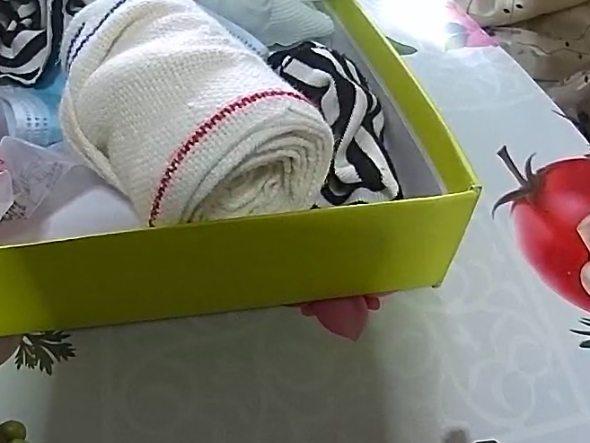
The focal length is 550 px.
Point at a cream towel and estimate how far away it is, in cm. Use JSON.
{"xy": [174, 113], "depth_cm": 10.4}
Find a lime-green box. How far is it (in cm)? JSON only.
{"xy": [199, 268], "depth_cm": 11.9}
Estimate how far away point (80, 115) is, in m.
0.12
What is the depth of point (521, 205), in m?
0.16
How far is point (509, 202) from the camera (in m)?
0.16
